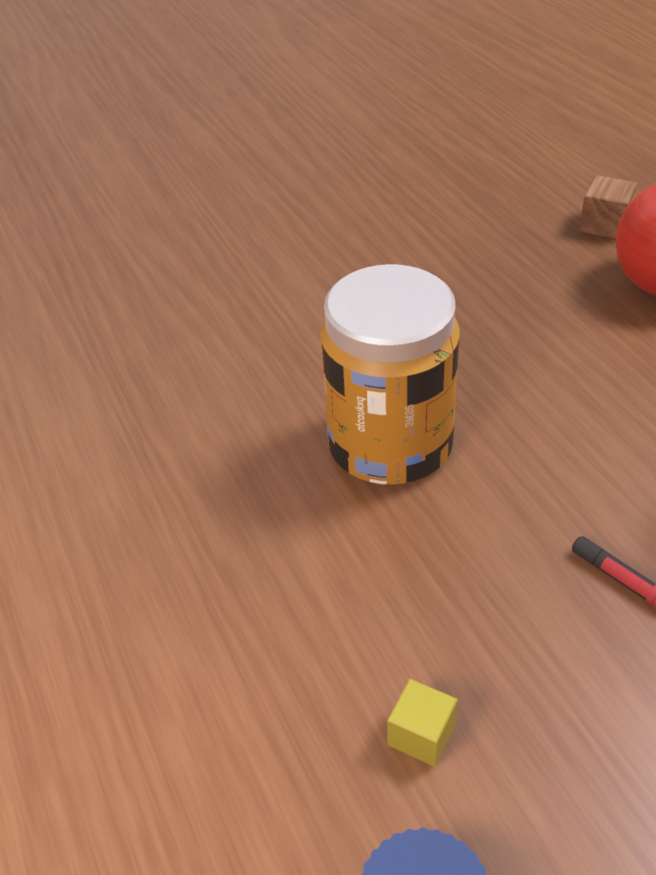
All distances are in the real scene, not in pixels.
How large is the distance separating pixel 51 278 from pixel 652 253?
41.2 centimetres

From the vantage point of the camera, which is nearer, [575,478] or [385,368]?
[385,368]

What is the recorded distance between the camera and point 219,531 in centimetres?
51.9

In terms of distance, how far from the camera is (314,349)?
625 mm

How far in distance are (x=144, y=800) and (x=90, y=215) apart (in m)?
0.484

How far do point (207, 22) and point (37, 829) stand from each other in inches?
33.56

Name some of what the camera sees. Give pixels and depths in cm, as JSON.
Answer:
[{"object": "cube", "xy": [606, 205], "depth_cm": 68.0}]

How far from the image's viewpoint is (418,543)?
50.7cm

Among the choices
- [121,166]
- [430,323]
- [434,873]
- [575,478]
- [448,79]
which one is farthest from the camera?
[448,79]

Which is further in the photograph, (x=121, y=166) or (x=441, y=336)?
(x=121, y=166)

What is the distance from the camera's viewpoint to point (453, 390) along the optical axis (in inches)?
20.03

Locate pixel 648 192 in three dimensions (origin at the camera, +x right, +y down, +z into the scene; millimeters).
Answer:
(204, -156, 615)

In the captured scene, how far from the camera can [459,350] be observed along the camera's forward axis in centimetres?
61.6

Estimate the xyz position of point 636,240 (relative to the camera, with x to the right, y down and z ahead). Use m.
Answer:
(0.195, -0.124, 0.609)

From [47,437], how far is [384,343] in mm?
231

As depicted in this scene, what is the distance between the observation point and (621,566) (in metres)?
0.478

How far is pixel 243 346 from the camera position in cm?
63.0

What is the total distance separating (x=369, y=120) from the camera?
0.841m
